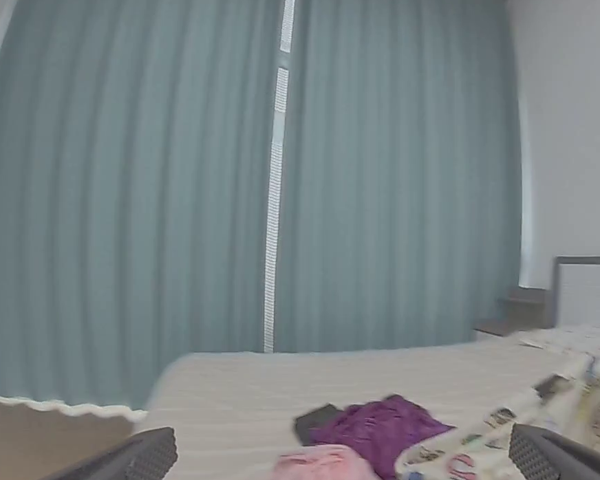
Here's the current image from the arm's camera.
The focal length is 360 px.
Estimate depth: point column 232, row 411.
2.9ft

With point column 353, row 373 as zero, what's the depth of point column 176, row 68?
1.8ft

Measure the straight-line distance from point column 468, row 293 to point column 176, row 68.
6.9ft

Distance from point column 353, row 373 to point column 232, row 411?
1.7ft

Straight-line distance, point column 225, row 38 to point column 52, row 9?
3.5ft

depth check: point column 468, row 293 vs point column 27, row 126, which is farther
Point column 468, row 293

What distance separates point column 225, row 38 from the camera?
5.9ft

Range to point column 52, row 9?
5.4ft

